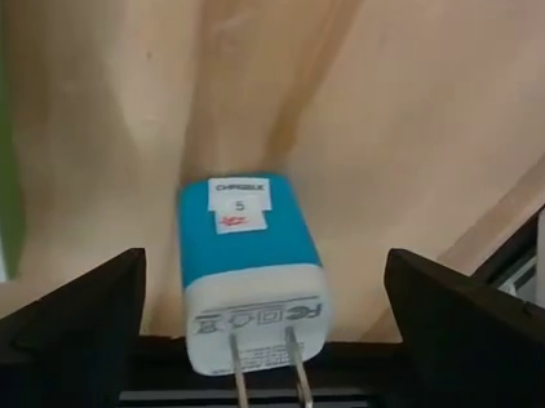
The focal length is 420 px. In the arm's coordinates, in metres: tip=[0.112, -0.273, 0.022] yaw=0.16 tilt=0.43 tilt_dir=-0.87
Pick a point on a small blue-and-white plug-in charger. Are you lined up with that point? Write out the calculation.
Small blue-and-white plug-in charger: pixel (248, 270)
Where the gripper would land: (269, 266)
Error right in the picture ≈ -0.010 m
Error up in the picture ≈ 0.019 m
Picture right, in the arm's axes = (cos(yaw), sin(yaw)) = (cos(0.16), sin(0.16)) = (0.987, 0.159)
Picture up, in the arm's axes = (-sin(yaw), cos(yaw)) = (-0.159, 0.987)
Move = error right × picture right + error up × picture up = -0.010 × (0.987, 0.159) + 0.019 × (-0.159, 0.987) = (-0.013, 0.017) m
Goal = tip + move = (0.112, -0.273) + (-0.013, 0.017) = (0.099, -0.256) m
Length of the move = √((-0.013)² + 0.017²) = 0.021 m
Lined up (within 0.02 m)? 0.021 ≥ 0.02, so no
